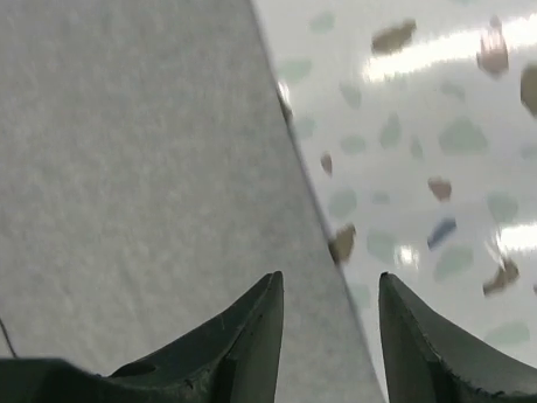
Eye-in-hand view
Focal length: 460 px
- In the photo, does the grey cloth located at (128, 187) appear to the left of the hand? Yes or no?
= yes
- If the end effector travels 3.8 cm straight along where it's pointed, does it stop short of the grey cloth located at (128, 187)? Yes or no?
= yes
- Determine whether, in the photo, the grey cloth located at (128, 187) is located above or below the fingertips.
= above
